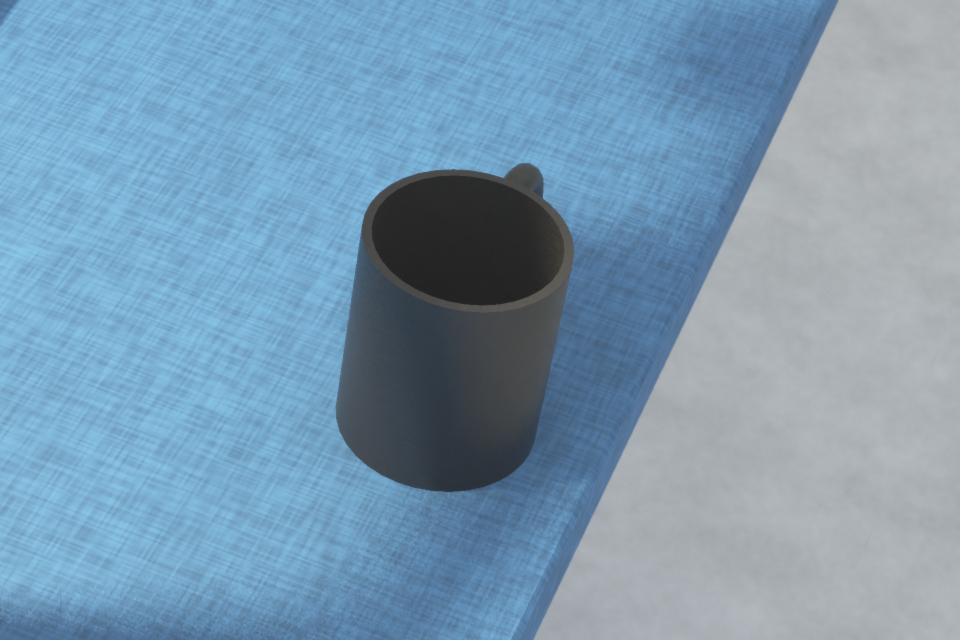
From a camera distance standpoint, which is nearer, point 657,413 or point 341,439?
point 341,439

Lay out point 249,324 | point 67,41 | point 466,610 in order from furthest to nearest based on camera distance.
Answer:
point 67,41
point 249,324
point 466,610

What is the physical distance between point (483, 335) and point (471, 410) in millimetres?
32

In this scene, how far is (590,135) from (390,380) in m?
0.198

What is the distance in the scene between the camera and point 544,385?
0.890 metres

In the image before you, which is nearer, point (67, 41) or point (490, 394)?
point (490, 394)

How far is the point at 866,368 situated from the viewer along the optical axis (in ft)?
6.187

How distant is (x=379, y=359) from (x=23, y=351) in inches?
4.90

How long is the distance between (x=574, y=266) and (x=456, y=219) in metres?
0.092

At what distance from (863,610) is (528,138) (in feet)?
2.525

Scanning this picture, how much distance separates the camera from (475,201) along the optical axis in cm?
89.2

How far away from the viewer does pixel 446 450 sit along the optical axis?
0.880 m

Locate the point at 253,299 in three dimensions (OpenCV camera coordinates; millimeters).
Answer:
(-75, -7, 945)

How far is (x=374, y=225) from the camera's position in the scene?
872mm

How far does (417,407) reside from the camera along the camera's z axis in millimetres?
870

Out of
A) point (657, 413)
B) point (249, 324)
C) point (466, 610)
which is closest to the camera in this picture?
point (466, 610)

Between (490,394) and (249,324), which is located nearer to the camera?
(490,394)

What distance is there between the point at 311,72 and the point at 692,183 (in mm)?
145

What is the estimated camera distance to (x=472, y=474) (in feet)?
2.920

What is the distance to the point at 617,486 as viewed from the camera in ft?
5.821

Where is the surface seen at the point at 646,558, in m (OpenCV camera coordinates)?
(0.101, 0.145, 1.733)

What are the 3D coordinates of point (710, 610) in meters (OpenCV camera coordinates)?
(0.138, 0.174, 1.709)

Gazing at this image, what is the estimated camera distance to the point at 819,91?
2.101 meters
